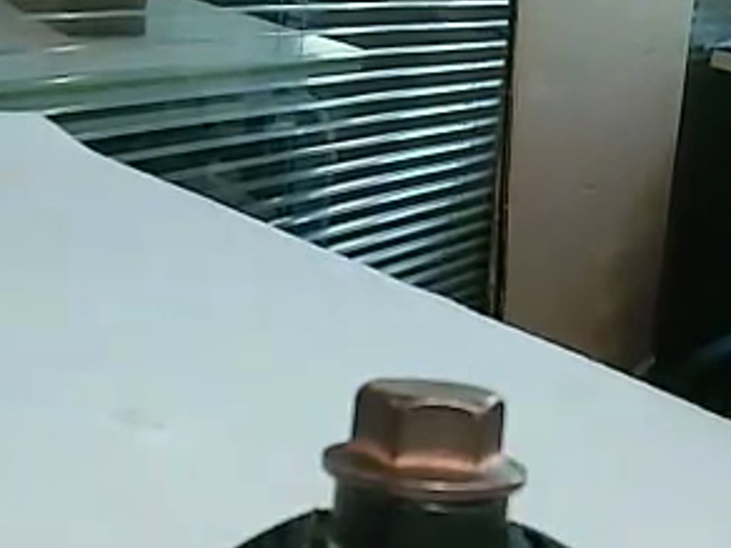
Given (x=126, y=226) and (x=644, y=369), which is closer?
(x=126, y=226)

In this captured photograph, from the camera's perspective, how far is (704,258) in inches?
66.70

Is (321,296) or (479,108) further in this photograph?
(479,108)

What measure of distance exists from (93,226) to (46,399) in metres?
0.190

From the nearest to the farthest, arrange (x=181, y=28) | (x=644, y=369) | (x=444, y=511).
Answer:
(x=444, y=511) < (x=181, y=28) < (x=644, y=369)

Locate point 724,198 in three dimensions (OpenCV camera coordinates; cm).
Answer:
(54.6, -11.5, 169.9)

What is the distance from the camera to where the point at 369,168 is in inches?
43.40

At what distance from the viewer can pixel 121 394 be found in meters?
0.440

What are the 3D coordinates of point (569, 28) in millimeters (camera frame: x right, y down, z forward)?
(208, -249, 1162)

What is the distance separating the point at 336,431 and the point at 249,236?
0.698 ft

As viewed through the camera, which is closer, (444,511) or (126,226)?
(444,511)

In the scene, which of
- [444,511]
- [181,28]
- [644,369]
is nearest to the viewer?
[444,511]

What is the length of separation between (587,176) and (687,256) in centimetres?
44.7

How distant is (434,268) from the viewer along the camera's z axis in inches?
46.82

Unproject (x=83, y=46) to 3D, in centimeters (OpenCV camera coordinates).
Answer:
(-20.8, -16.8, 87.7)

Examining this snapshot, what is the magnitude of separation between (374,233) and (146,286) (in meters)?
0.599

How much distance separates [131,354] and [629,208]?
1.009 metres

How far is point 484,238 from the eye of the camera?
120.2cm

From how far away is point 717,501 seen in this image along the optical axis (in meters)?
0.416

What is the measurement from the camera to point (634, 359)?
59.37 inches

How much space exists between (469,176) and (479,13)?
16.1cm

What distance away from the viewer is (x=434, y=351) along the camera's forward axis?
511 mm

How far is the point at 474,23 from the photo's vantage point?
3.781ft
